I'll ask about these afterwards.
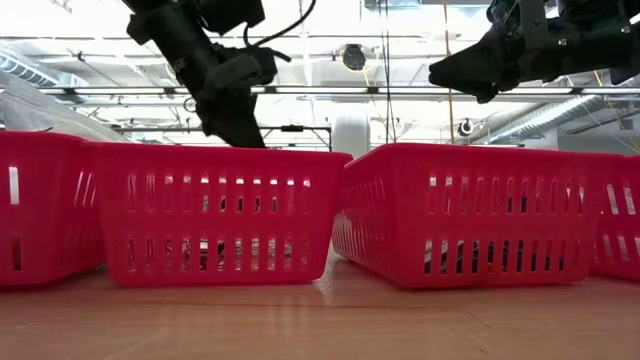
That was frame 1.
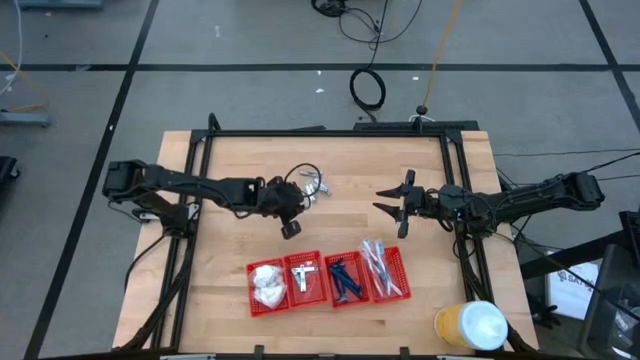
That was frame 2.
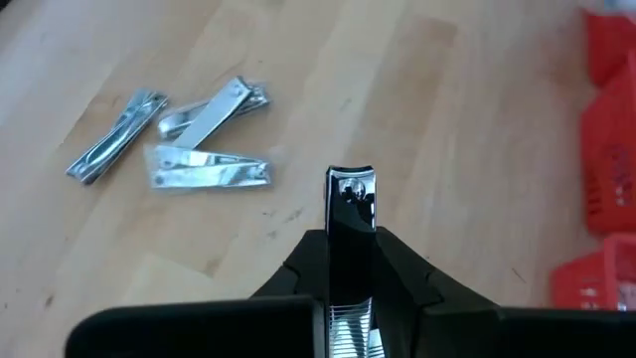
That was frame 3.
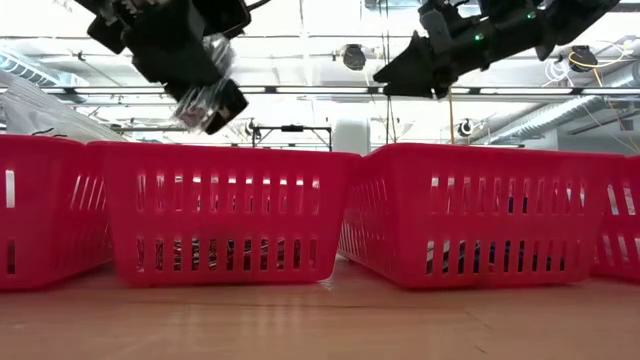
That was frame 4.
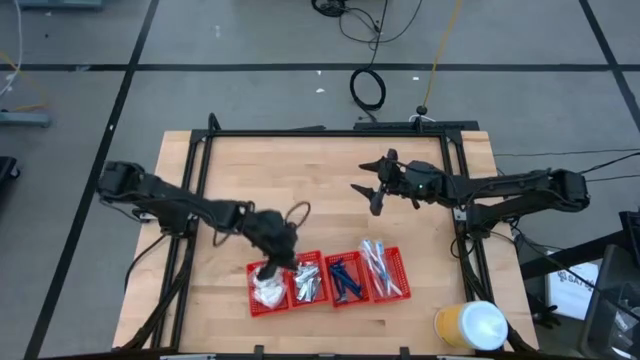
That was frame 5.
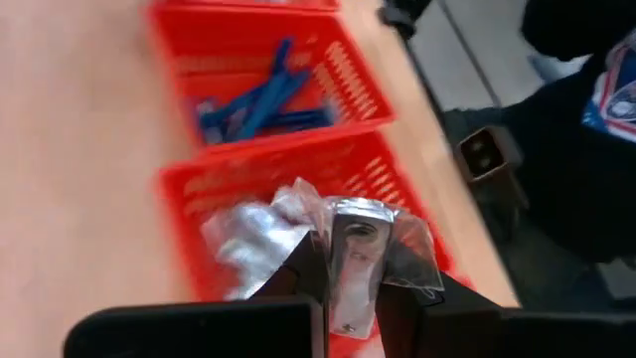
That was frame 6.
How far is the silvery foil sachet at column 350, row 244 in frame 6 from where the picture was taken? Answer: about 7.8 centimetres
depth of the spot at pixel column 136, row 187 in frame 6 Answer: about 20.0 centimetres
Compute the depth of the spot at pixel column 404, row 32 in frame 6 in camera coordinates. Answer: about 40.5 centimetres
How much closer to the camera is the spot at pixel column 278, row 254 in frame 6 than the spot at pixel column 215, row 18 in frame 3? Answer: 6.7 centimetres
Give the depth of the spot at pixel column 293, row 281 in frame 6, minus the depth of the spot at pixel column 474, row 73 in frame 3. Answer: -17.2 centimetres
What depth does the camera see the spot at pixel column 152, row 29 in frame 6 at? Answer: about 19.2 centimetres
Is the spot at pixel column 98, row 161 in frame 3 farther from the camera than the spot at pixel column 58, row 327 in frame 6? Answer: yep
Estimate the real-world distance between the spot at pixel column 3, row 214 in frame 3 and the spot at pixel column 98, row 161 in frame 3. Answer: about 6.9 centimetres
